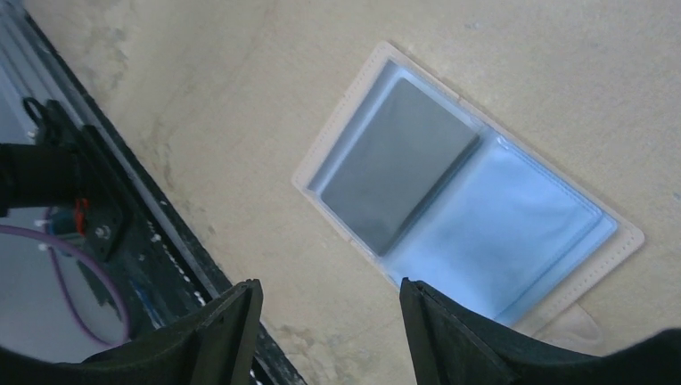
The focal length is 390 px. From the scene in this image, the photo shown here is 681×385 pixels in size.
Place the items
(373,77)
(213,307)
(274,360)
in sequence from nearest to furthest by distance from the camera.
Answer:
(213,307), (373,77), (274,360)

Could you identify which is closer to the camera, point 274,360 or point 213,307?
point 213,307

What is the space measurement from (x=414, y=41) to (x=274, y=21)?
106mm

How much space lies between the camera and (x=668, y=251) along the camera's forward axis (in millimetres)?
158

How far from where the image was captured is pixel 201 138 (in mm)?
313

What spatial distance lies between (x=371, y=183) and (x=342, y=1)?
113 mm

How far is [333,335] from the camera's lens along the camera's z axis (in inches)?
9.86

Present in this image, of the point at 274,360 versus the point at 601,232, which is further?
the point at 274,360

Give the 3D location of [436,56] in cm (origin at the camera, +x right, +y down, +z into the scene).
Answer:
(5.1, -7.2, 20.7)

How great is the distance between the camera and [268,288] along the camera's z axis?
0.280 metres

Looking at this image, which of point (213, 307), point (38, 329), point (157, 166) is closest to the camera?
point (213, 307)

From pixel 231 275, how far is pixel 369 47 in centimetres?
19.6

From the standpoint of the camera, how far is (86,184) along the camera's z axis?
38.7cm

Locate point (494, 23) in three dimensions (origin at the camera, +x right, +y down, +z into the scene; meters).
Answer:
(0.075, -0.082, 0.191)

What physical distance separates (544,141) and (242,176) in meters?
0.201

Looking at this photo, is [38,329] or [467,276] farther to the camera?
[38,329]

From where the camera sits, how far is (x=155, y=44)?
0.339 m

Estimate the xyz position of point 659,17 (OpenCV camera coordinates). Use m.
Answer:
(0.129, -0.071, 0.158)

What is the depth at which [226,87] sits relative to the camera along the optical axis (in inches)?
11.56

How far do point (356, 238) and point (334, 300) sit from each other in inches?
1.98

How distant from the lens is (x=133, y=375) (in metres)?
0.052

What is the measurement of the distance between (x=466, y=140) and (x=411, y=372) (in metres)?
0.135

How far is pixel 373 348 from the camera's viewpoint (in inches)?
9.23
